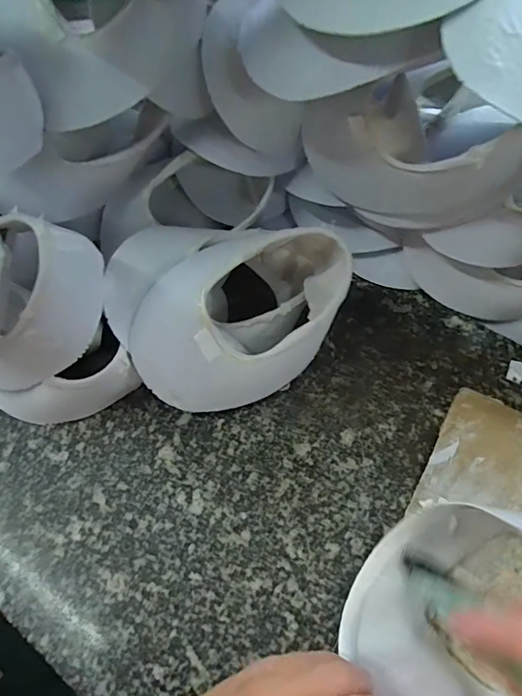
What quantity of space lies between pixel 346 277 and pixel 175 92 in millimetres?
171

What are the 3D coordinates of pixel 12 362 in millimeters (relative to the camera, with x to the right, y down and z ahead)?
(-177, 10, 331)

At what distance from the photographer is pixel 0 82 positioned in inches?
10.29

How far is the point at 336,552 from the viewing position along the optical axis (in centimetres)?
31.4

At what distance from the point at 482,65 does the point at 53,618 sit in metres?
0.399

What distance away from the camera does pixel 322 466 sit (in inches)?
13.46

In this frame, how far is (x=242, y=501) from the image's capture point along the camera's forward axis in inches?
13.05

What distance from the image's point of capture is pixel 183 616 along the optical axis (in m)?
0.299

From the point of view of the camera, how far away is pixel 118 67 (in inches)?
11.52

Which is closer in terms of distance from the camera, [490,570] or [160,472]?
[490,570]

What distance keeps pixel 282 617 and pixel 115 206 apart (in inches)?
12.73

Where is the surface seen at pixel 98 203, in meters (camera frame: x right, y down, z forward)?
(-0.126, -0.112, 0.358)

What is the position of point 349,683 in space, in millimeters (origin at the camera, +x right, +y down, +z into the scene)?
(44, 168, 232)

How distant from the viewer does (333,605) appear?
0.299 meters

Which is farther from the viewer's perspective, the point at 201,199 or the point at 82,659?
the point at 201,199

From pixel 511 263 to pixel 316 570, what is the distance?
27.4 cm

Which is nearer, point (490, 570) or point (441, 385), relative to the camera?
point (490, 570)

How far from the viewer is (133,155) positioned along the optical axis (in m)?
0.345

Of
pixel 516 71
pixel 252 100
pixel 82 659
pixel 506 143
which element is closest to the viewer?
pixel 516 71

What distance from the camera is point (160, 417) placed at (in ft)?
1.199

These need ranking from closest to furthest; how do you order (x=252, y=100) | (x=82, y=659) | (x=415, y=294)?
(x=82, y=659) → (x=252, y=100) → (x=415, y=294)

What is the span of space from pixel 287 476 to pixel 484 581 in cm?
14.2

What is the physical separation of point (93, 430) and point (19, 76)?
0.792 feet
